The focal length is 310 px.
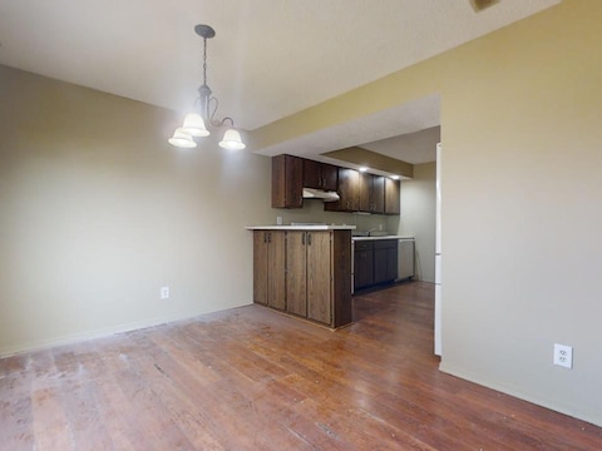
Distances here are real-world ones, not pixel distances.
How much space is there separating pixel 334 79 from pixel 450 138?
1186 millimetres

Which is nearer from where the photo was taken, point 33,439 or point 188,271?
point 33,439

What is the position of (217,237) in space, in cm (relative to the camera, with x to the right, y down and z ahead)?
(-104, 15, 403)

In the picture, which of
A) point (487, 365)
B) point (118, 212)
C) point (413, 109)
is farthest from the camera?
point (118, 212)

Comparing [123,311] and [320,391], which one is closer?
[320,391]

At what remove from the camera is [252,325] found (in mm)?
3449

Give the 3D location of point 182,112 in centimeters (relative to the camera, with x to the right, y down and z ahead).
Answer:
(-135, -131, 367)

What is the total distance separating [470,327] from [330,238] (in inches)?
61.6

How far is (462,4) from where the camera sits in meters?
1.82

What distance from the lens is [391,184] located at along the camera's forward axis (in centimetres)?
638

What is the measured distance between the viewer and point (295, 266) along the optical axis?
12.2ft

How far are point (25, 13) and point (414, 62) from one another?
105 inches

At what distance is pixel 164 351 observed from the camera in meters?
2.77

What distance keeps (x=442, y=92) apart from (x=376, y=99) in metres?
0.60

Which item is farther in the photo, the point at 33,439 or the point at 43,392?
the point at 43,392

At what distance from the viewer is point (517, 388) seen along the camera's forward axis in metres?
1.91

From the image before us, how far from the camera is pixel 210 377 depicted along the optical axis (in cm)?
227

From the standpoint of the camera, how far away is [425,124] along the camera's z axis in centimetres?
304

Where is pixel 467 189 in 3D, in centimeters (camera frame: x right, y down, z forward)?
(119, -26, 217)

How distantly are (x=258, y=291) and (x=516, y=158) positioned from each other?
3325 mm

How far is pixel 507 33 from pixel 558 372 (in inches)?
84.3

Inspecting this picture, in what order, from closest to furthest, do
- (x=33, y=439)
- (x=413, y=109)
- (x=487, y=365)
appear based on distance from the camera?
(x=33, y=439) → (x=487, y=365) → (x=413, y=109)

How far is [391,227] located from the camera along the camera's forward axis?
6691 mm
